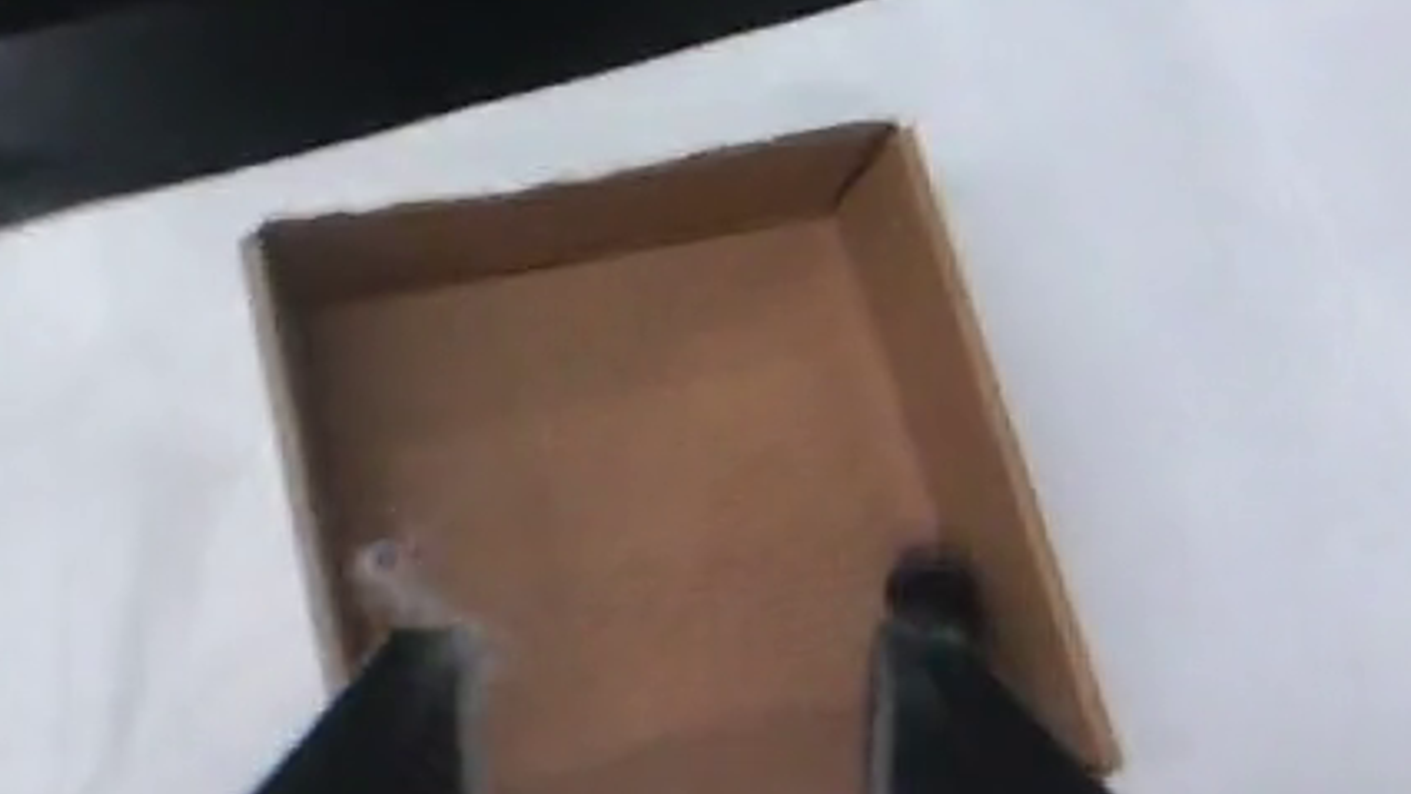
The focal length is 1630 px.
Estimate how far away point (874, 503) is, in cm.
39.3
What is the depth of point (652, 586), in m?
0.381
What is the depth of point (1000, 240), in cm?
42.2
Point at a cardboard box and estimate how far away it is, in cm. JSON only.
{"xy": [655, 410], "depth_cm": 39.5}
